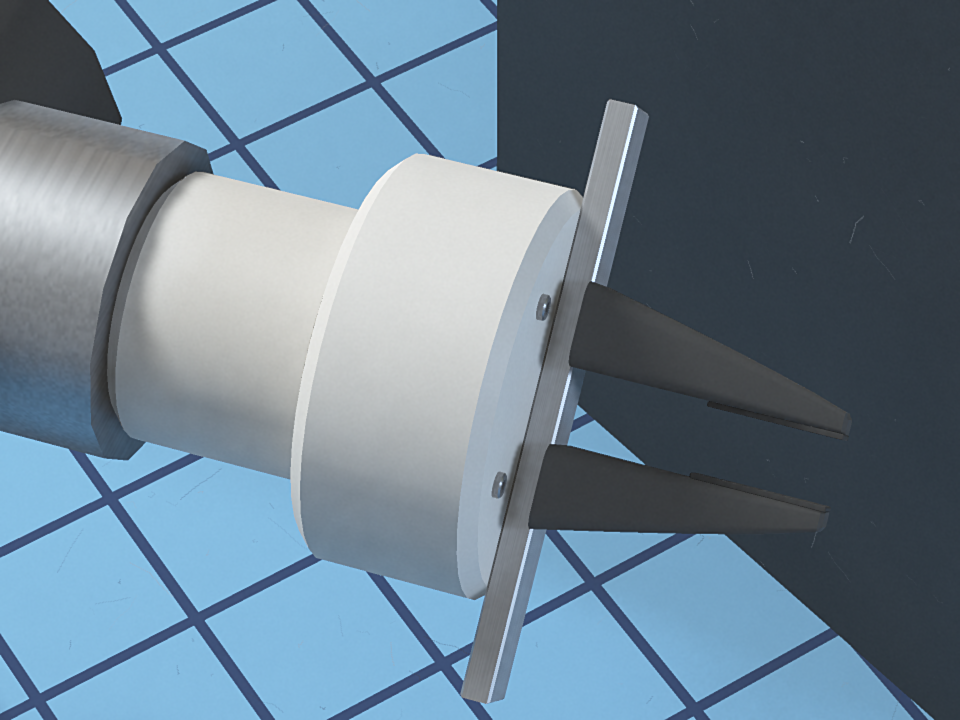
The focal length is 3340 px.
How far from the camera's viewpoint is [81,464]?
952 millimetres

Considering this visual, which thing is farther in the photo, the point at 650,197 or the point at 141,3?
the point at 141,3

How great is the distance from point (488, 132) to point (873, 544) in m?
0.223

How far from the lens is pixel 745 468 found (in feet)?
2.971

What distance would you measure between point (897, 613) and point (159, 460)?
21.7 centimetres

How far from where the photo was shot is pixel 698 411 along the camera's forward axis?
0.910 meters

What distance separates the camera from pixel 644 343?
62.7 centimetres

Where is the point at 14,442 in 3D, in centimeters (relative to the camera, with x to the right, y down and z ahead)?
(-13.3, 2.4, 95.7)

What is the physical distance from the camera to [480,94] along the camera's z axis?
1.044 meters

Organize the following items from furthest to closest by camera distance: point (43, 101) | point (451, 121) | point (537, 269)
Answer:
1. point (451, 121)
2. point (43, 101)
3. point (537, 269)

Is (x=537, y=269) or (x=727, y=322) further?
(x=727, y=322)

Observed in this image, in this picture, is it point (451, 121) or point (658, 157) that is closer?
point (658, 157)

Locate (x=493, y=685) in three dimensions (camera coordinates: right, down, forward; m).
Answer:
(0.003, 0.062, 0.634)

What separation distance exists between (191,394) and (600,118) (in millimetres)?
258

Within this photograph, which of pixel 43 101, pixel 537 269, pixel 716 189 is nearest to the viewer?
pixel 537 269

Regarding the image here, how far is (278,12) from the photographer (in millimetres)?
1066

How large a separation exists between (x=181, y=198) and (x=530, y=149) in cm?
27.5

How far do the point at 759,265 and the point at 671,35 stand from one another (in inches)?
2.58

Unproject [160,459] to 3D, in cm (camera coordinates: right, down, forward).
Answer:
(-9.1, 2.8, 95.3)

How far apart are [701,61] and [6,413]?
0.772 ft

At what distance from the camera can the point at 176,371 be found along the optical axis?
0.632 meters

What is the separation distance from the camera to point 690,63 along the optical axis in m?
0.817

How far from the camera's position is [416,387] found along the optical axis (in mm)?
605
